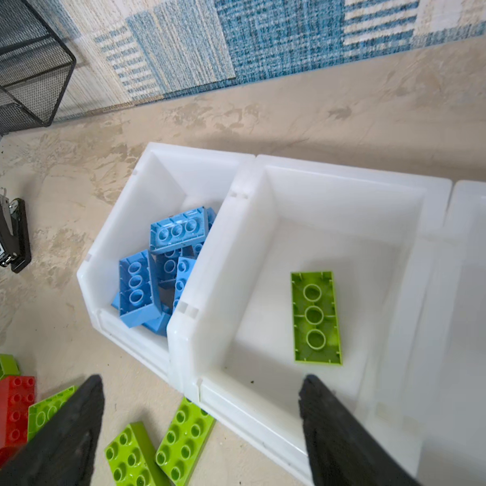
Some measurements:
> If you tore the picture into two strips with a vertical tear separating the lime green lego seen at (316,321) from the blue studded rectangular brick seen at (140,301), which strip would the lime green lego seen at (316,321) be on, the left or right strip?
Right
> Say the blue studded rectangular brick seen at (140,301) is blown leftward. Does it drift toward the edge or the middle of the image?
The edge
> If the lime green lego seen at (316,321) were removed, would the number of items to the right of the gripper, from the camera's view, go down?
Yes
